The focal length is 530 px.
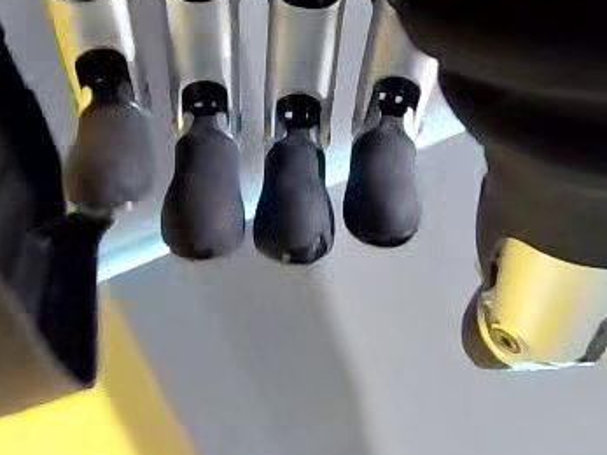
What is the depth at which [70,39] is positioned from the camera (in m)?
0.121

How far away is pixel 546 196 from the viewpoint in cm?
9.1

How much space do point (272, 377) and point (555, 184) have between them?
79.0 centimetres

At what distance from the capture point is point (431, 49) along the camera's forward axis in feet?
0.251

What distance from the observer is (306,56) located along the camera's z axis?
148mm

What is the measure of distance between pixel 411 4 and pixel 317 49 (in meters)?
0.078

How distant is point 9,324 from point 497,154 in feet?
0.406

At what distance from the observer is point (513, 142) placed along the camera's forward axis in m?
0.076

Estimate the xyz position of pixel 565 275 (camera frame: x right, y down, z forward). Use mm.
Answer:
(69, 13, 138)

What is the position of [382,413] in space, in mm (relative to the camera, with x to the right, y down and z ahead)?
(129, 304, 883)

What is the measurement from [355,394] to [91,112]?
80.7cm

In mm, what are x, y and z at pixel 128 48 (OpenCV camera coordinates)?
(-42, -43, 125)

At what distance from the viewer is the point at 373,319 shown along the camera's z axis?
0.824 metres

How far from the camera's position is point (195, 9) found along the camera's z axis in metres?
0.128

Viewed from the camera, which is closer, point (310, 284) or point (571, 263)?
point (571, 263)

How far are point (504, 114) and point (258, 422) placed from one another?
84.7 centimetres

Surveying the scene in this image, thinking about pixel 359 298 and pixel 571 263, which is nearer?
pixel 571 263

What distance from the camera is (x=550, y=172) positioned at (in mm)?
77

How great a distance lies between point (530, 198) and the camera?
0.308 feet

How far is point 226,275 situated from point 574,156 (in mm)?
720
